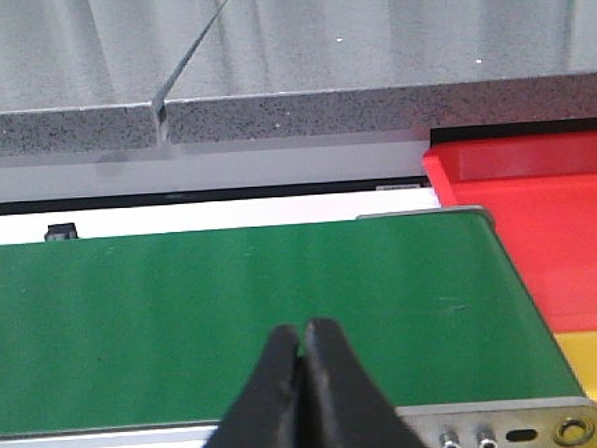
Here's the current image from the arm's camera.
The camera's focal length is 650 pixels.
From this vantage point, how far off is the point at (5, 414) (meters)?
Roughly 0.271 m.
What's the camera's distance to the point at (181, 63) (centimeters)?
It's roughly 62.1 cm from the lens.
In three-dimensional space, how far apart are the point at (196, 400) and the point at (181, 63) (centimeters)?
I'd say 42.3 cm.
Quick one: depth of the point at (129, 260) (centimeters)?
Close to 36.4 cm.
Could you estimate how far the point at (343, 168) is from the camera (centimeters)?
It's roughly 56.4 cm from the lens.
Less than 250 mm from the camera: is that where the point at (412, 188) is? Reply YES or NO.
NO.
